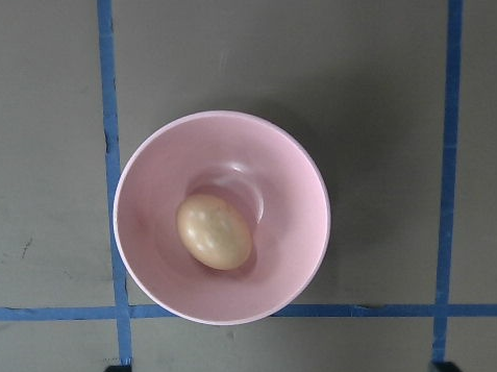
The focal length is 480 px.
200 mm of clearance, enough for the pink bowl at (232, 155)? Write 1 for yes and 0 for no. 1
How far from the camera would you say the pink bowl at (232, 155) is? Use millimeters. 334
